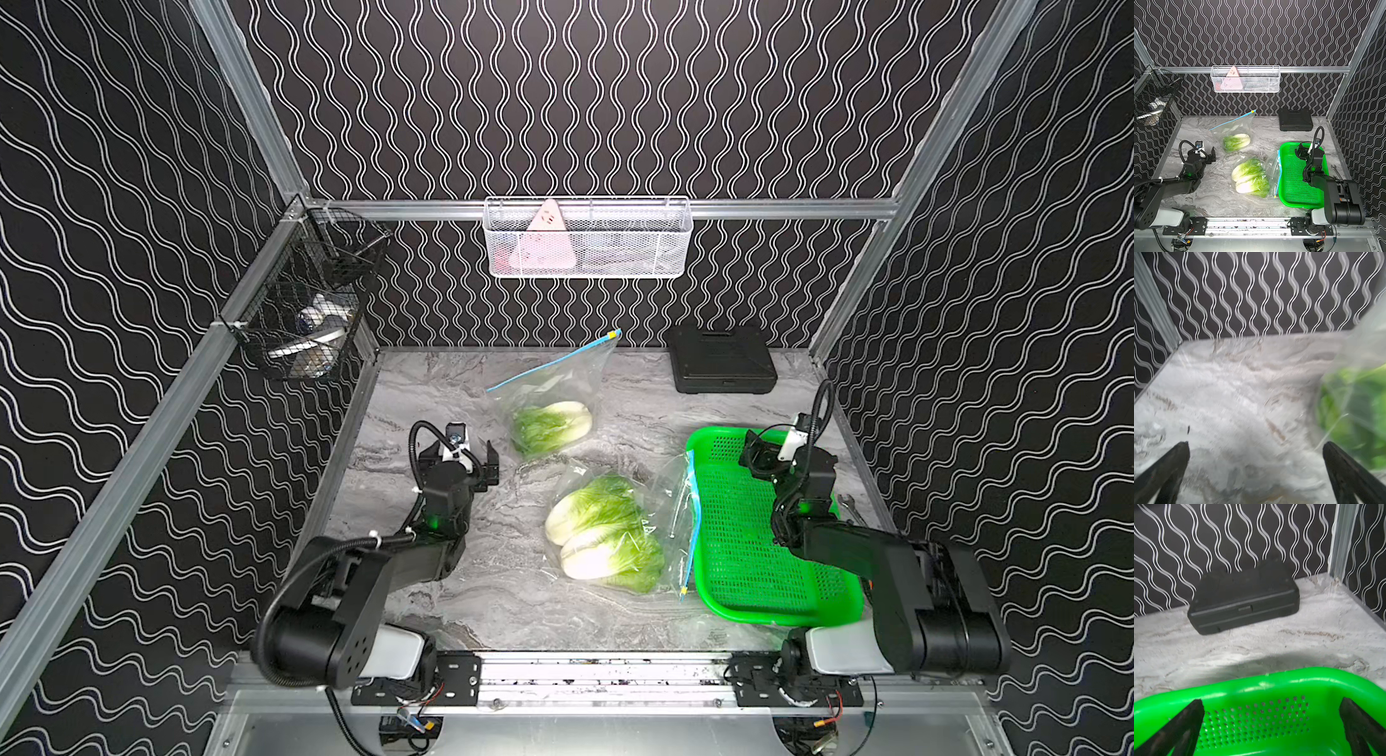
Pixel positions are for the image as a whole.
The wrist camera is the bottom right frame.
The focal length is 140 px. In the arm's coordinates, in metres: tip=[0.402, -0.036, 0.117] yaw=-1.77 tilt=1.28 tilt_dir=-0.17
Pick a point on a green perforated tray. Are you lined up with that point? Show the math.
Green perforated tray: pixel (1274, 680)
Where the gripper would land, going straight down: (1283, 737)
Offset right in the image ≈ -0.002 m
Offset up in the image ≈ 0.025 m
Image right, in the arm's axes = (cos(yaw), sin(yaw)) = (cos(-1.77), sin(-1.77)) = (-0.198, -0.980)
Image up, in the arm's axes = (-sin(yaw), cos(yaw)) = (0.980, -0.198)
Move = offset right × image right + offset up × image up = -0.002 × (-0.198, -0.980) + 0.025 × (0.980, -0.198) = (0.025, -0.003) m
Target = tip + move = (0.402, -0.036) + (0.025, -0.003) = (0.427, -0.039) m
Distance to move = √(0.025² + (-0.003)²) = 0.025 m
Lined up (within 0.02 m)? 0.025 ≥ 0.02, so no
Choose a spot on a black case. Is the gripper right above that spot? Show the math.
Black case: pixel (1243, 600)
Where the gripper would land, going straight down: (1283, 737)
Offset right in the image ≈ -0.068 m
Offset up in the image ≈ 0.207 m
Image right, in the arm's axes = (cos(yaw), sin(yaw)) = (cos(-1.77), sin(-1.77)) = (-0.198, -0.980)
Image up, in the arm's axes = (-sin(yaw), cos(yaw)) = (0.980, -0.198)
Move = offset right × image right + offset up × image up = -0.068 × (-0.198, -0.980) + 0.207 × (0.980, -0.198) = (0.216, 0.026) m
Target = tip + move = (0.402, -0.036) + (0.216, 0.026) = (0.618, -0.010) m
Distance to move = √(0.216² + 0.026²) = 0.218 m
Lined up (within 0.02 m)? 0.218 ≥ 0.02, so no
